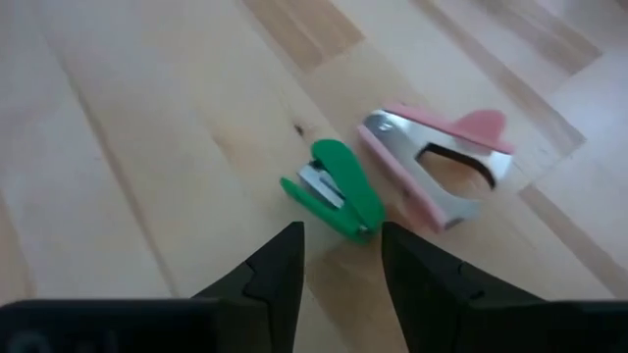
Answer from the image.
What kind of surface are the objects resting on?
The objects are on a light wooden surface.
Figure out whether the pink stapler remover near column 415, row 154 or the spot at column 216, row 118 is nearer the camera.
pink stapler remover near column 415, row 154
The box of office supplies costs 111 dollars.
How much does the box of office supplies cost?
111 dollars
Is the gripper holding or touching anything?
Its fingertips are right by the small green object, but it isn't clear whether they are gripping it.
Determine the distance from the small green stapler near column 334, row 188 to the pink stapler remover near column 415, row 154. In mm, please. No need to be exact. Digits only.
33
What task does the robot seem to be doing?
Picking up or placing a small stapler
